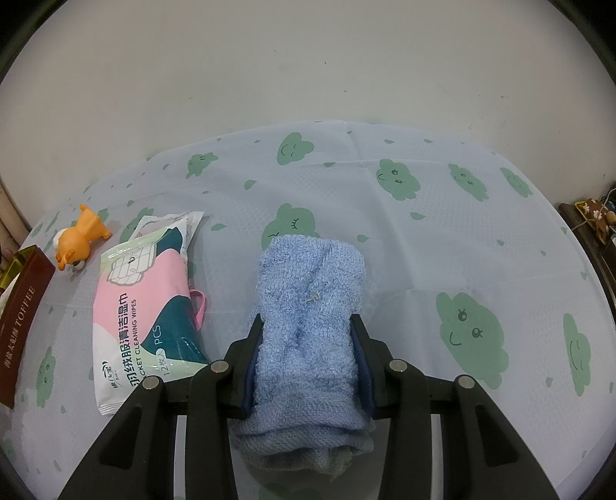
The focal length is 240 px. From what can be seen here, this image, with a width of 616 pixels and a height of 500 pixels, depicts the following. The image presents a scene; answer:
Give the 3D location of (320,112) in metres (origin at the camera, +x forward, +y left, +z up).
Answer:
(0.291, -0.018, 0.213)

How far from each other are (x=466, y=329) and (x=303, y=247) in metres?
0.106

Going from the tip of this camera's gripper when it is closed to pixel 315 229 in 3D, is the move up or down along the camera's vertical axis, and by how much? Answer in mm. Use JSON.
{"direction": "up", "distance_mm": 60}

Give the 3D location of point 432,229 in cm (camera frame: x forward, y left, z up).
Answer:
(16.6, -9.8, 2.4)

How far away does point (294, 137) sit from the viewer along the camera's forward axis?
0.922 ft

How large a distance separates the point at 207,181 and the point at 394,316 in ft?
0.767

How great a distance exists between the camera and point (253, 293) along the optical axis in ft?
0.473

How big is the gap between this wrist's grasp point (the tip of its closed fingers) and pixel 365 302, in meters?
0.035

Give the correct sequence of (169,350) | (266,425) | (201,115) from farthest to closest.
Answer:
1. (201,115)
2. (169,350)
3. (266,425)

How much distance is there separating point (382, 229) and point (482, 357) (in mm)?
114

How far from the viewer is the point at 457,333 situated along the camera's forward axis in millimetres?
112

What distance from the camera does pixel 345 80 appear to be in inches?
9.90

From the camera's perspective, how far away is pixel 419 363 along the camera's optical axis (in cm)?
10.5

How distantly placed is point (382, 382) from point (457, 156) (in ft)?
0.997

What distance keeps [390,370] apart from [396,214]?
0.449ft

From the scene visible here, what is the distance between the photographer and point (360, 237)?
0.165 meters

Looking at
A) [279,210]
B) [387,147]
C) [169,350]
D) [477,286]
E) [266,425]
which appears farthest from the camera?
[387,147]

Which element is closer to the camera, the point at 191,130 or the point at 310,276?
the point at 310,276

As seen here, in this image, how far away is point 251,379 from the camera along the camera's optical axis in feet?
0.242

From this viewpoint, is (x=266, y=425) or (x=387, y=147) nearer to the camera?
(x=266, y=425)

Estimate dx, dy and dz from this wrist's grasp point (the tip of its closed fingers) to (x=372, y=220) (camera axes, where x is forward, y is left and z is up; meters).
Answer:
(0.047, -0.049, 0.067)

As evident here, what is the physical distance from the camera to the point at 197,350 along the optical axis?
0.107 metres

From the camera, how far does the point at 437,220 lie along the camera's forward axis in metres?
0.172

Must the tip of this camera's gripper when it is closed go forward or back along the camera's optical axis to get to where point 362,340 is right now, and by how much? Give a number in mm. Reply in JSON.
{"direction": "back", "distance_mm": 40}

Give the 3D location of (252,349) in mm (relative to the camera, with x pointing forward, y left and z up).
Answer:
(84, 21, -34)

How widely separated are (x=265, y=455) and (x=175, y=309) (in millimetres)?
89
